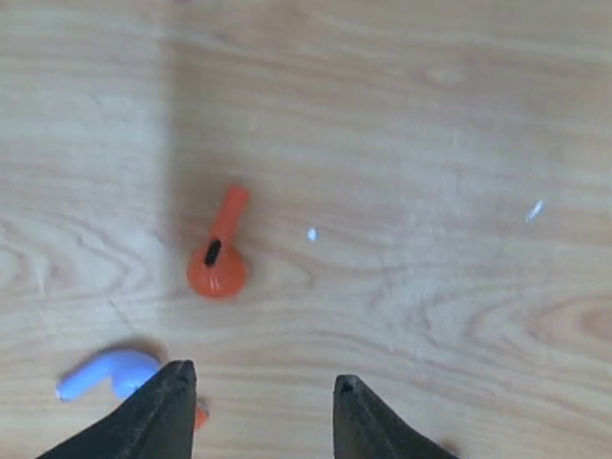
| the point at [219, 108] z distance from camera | 17.7 cm. |
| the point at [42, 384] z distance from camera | 19.4 cm. |
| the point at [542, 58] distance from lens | 18.2 cm. |
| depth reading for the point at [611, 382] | 21.4 cm. |
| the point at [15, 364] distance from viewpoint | 19.1 cm. |
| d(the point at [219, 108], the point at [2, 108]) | 5.7 cm. |
